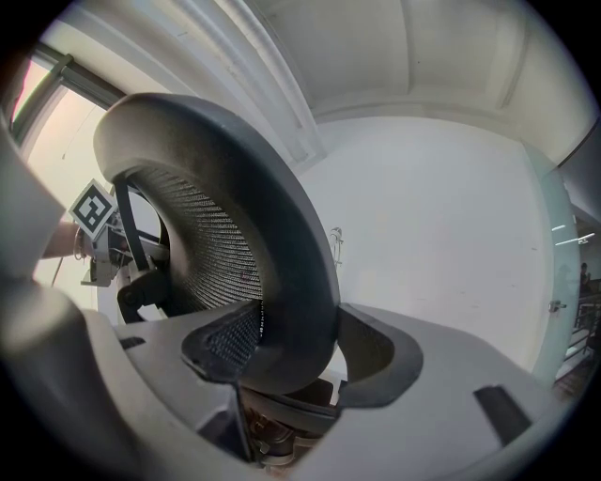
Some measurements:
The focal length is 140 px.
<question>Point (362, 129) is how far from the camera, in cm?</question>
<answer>106.6 cm</answer>
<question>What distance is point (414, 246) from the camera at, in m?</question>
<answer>0.713 m</answer>
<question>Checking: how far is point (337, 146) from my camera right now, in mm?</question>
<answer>1128 mm</answer>
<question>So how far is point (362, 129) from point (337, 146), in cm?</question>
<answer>30.2 cm</answer>
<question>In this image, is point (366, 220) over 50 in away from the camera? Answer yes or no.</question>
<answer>No</answer>
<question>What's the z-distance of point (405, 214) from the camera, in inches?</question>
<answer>30.6 in</answer>
